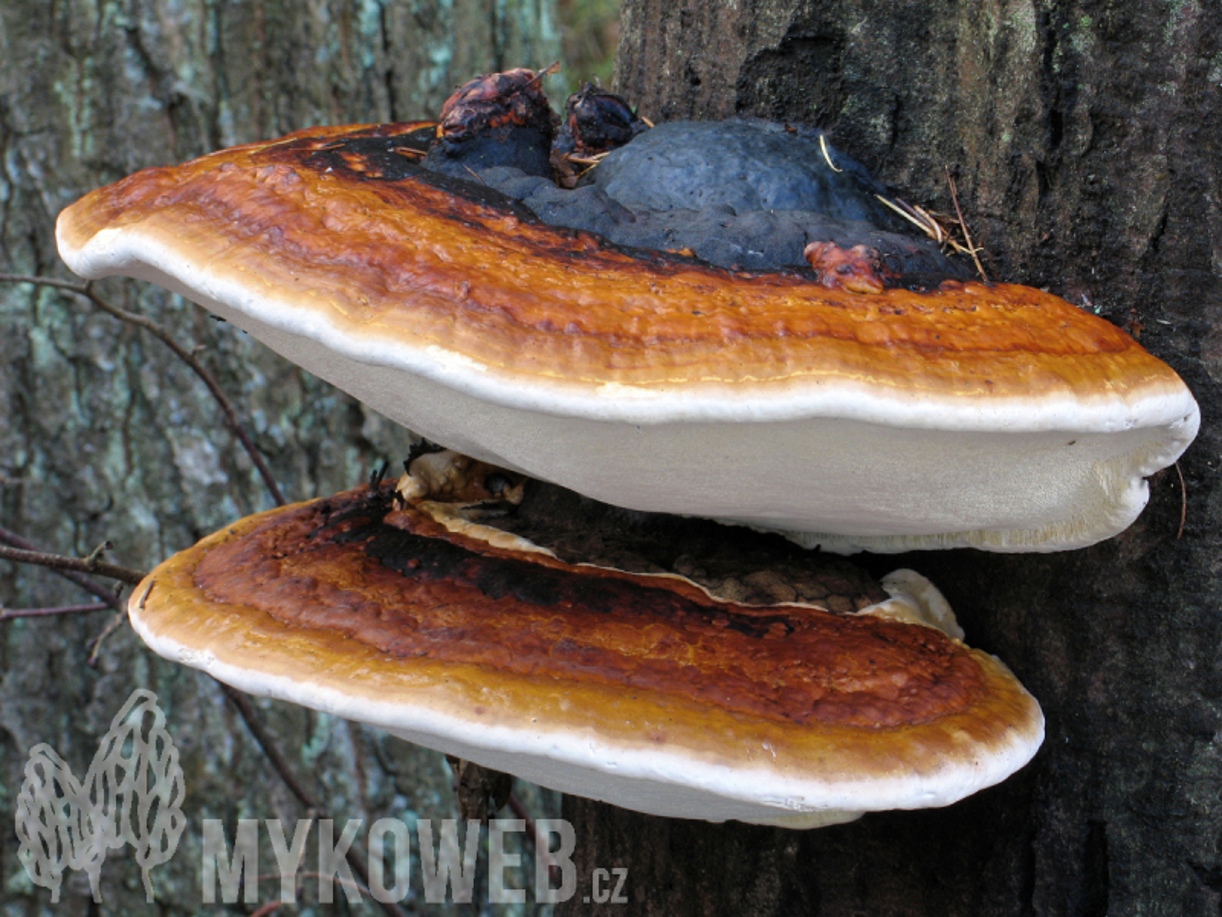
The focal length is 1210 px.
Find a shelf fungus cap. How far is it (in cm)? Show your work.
Position in the image: (654, 355)
Edges: (66, 210), (1166, 462)
Size in the image = √((1166 − 66)² + (462 − 210)²) = 1128 px
Real size ≈ 18.1 cm
Depth = focal length × real size ÷ size in the image = 1210 × 18.1 ÷ 1128 = 19.4 cm
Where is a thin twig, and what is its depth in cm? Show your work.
Position in the image: (964, 225)
Edges: (944, 167), (986, 281)
Size in the image = √((986 − 944)² + (281 − 167)²) = 121 px
Real size ≈ 2.6 cm
Depth = focal length × real size ÷ size in the image = 1210 × 2.6 ÷ 121 = 26.0 cm
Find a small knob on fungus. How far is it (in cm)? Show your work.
Position in the image: (846, 268)
Edges: (802, 252), (885, 281)
Size in the image = √((885 − 802)² + (281 − 252)²) = 88 px
Real size ≈ 1.5 cm
Depth = focal length × real size ÷ size in the image = 1210 × 1.5 ÷ 88 = 20.6 cm
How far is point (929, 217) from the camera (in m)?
0.255
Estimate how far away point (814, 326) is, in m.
0.184
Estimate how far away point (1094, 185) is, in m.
0.240
